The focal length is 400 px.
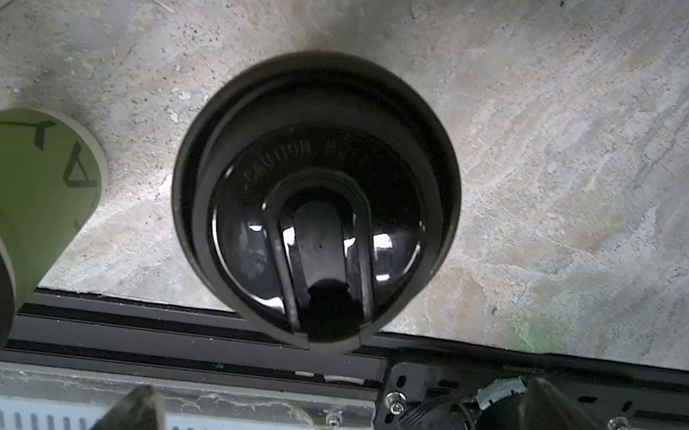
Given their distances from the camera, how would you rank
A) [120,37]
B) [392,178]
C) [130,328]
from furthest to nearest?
[130,328] > [120,37] > [392,178]

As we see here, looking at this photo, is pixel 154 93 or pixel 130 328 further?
pixel 130 328

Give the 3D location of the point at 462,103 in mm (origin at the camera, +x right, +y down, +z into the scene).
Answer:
(67, -60, 226)

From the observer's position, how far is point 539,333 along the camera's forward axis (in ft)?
0.999

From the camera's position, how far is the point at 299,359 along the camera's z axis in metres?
0.292

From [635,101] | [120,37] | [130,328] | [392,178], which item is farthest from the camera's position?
[130,328]

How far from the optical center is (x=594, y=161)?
0.815 feet

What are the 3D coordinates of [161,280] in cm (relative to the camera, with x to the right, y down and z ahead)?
(-11.8, 3.8, 25.9)

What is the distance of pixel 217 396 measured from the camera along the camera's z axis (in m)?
0.298

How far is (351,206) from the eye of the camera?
0.109m

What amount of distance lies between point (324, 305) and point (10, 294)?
0.362 feet

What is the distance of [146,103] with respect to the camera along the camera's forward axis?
212mm

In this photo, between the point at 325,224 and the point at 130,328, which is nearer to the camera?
the point at 325,224

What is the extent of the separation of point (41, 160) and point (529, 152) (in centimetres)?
25.4

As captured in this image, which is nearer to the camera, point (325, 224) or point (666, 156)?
point (325, 224)

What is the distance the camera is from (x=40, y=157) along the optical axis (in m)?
0.169

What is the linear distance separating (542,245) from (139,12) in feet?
0.892

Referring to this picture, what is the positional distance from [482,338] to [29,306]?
31.0cm

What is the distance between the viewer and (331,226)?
4.38 inches

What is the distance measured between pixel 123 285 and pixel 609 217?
1.042 ft

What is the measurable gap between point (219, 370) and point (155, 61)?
0.654 ft

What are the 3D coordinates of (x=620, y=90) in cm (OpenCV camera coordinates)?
(15.9, -6.8, 23.1)

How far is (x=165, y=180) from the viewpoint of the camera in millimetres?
231
